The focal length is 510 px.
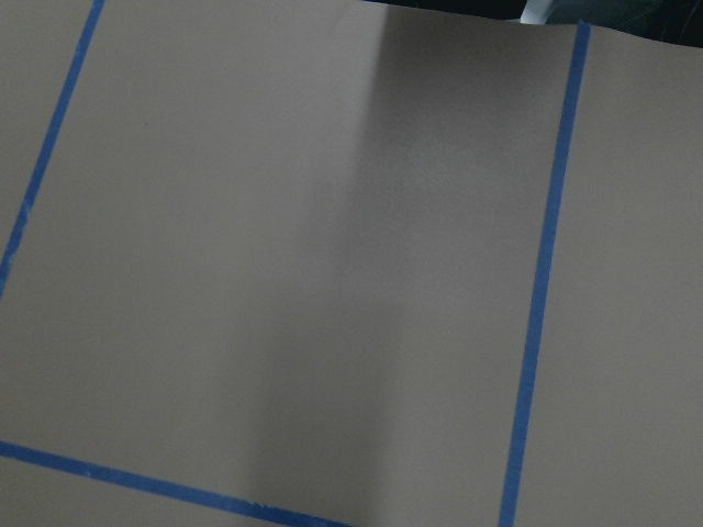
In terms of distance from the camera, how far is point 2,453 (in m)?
0.366

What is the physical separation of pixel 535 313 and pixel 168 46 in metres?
0.362

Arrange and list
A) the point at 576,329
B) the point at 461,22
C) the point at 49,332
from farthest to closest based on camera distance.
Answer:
the point at 461,22 → the point at 49,332 → the point at 576,329

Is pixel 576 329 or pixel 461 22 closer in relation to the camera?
pixel 576 329

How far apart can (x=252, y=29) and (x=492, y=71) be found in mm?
200

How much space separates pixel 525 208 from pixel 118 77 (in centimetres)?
34.5

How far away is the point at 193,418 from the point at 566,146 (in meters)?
0.340

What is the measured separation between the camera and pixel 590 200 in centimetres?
37.5

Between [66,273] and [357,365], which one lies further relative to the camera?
[66,273]

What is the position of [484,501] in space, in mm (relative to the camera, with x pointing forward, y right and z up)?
(340, 89, -161)

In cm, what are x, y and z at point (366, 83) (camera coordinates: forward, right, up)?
(40.5, 1.1, 14.2)

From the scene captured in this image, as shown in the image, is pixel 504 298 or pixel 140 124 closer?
pixel 504 298

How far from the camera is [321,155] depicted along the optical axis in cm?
39.6

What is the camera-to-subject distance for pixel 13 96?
42.4cm

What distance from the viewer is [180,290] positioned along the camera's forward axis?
38.2 cm

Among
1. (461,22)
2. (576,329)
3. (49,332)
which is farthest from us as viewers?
(461,22)

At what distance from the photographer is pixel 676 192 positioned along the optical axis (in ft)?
1.222

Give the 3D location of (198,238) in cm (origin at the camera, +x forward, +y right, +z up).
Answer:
(38.9, -11.8, 1.8)

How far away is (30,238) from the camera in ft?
1.304

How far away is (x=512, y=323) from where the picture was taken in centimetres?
36.2

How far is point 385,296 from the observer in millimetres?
371

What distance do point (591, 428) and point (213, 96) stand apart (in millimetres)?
376

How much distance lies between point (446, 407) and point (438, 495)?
0.189 feet
